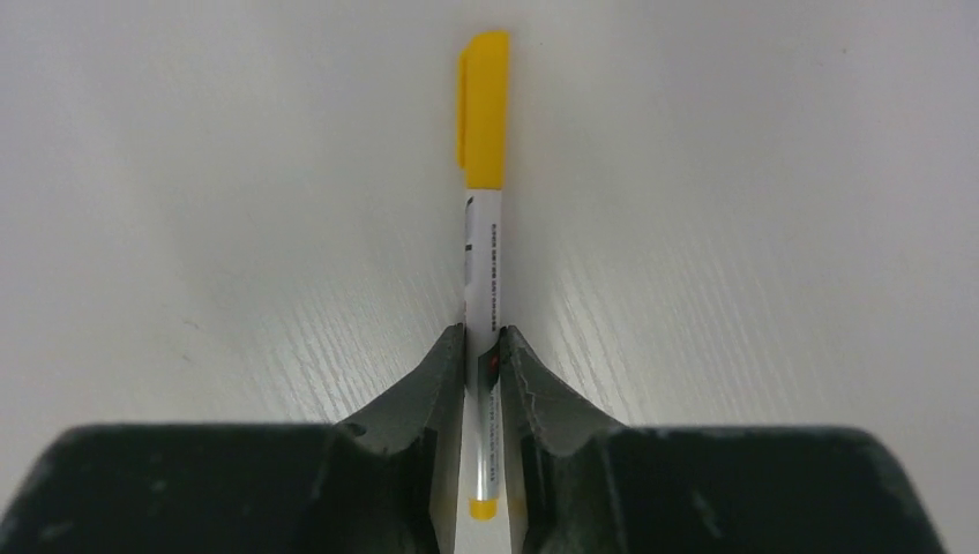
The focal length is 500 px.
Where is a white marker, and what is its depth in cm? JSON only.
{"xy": [485, 173], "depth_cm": 13.7}
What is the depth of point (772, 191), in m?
0.15
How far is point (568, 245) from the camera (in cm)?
15.0
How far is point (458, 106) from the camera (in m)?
0.14
